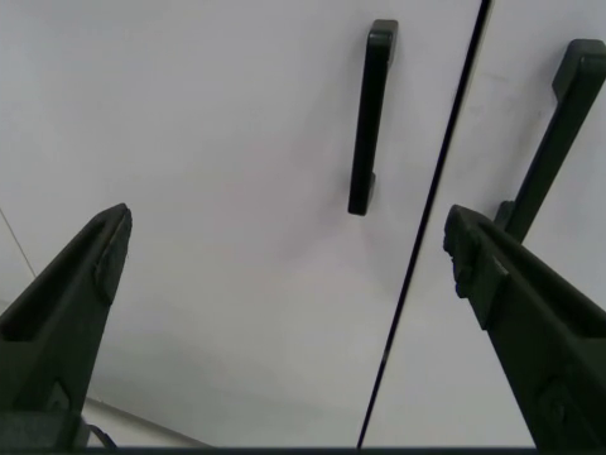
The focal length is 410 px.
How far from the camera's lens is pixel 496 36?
0.192 metres

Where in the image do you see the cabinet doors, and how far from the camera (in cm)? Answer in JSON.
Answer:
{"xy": [176, 190], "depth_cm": 30.0}

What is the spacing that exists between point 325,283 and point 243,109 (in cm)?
14.6

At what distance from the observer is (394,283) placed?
30.2 cm

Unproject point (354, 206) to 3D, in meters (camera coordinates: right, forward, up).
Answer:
(0.029, 0.241, 0.012)

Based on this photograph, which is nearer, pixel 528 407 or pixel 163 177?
pixel 528 407

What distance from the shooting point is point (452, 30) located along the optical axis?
0.194 m

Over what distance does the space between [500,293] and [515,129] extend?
0.143 m

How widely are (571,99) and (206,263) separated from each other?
266 mm

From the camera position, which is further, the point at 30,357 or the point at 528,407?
the point at 528,407

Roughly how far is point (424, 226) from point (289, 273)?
0.358ft

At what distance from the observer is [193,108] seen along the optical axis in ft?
0.824

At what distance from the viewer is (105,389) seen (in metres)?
0.617

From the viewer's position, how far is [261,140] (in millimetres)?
254

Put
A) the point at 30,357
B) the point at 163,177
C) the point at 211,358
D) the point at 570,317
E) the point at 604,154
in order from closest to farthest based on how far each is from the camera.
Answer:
the point at 30,357, the point at 570,317, the point at 604,154, the point at 163,177, the point at 211,358

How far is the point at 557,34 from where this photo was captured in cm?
18.7

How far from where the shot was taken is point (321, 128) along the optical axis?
0.781ft

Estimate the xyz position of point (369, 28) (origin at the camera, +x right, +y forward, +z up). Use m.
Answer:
(0.031, 0.200, 0.095)
